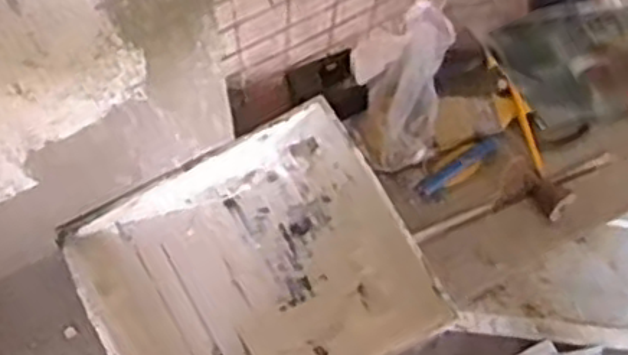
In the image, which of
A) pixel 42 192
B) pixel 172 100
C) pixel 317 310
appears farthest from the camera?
pixel 317 310

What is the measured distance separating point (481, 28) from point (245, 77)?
0.313m

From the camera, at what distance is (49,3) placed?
52.9cm

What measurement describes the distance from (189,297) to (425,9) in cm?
41.9

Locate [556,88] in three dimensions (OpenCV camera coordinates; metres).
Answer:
(0.156, -0.057, 0.545)

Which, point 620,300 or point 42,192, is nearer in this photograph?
point 42,192

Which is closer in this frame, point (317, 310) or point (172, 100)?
point (172, 100)

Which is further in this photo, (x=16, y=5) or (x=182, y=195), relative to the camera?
(x=182, y=195)

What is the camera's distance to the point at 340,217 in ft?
3.166

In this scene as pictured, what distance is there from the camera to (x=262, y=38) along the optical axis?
3.331ft

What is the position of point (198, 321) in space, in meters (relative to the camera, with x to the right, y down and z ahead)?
(-0.124, 0.154, 0.894)

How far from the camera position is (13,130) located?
2.133 feet

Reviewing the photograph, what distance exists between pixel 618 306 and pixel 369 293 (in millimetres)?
888

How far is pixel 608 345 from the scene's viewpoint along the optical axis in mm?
1610

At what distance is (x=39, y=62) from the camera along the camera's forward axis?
22.89 inches

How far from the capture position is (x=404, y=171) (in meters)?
0.972

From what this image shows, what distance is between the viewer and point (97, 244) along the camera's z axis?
887 millimetres

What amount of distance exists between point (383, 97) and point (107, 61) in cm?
43.1

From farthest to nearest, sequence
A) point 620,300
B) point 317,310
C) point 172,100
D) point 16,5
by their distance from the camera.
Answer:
point 620,300 > point 317,310 > point 172,100 > point 16,5

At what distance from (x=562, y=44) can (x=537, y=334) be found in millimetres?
1184

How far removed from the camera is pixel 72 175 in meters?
0.823

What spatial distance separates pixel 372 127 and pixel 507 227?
193 millimetres

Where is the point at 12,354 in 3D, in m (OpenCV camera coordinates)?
(-0.327, 0.191, 0.900)
